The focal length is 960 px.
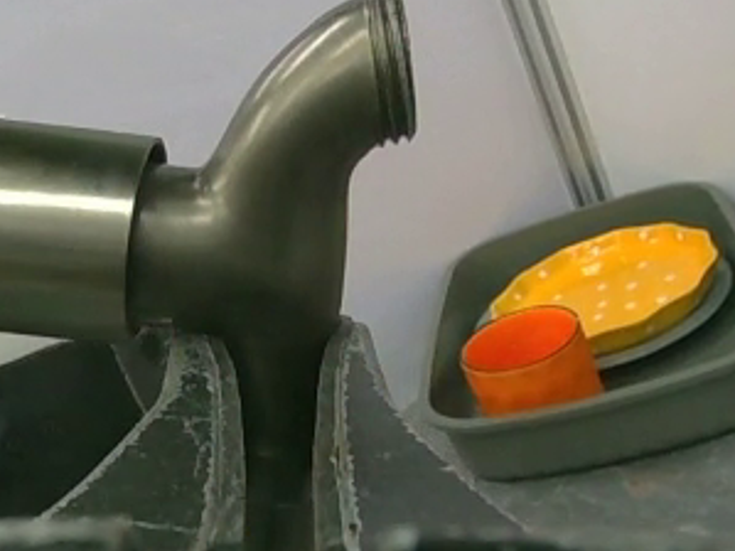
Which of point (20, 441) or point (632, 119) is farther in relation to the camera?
point (632, 119)

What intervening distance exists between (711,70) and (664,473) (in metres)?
0.354

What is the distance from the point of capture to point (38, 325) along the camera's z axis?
0.408ft

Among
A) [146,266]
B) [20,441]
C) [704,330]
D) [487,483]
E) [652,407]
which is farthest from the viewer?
[704,330]

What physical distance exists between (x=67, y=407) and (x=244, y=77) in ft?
1.975

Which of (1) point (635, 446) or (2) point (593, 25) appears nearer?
(1) point (635, 446)

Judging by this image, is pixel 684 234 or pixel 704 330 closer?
pixel 704 330

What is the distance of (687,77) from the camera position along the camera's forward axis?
82.6 centimetres

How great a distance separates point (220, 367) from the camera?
4.74 inches

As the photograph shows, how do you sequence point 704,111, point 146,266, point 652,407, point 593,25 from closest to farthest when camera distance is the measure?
1. point 146,266
2. point 652,407
3. point 704,111
4. point 593,25

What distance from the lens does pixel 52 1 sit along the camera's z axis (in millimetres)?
734

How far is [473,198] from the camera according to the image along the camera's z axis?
951mm

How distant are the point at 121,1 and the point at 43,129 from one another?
2.240 feet

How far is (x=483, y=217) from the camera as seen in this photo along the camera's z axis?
0.961m

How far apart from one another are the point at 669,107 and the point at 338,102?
2.633ft

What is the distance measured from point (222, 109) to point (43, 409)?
0.594 m

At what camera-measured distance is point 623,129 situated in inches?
36.49

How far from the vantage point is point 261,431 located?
101 millimetres

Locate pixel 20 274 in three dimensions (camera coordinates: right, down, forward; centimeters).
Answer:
(-4.4, 0.0, 12.0)

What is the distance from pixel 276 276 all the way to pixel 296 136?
0.018m

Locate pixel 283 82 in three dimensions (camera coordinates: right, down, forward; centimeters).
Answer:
(-1.1, -2.4, 12.0)

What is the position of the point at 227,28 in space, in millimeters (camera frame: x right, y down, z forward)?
(-120, -212, 807)

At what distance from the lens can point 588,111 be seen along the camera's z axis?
3.133 feet
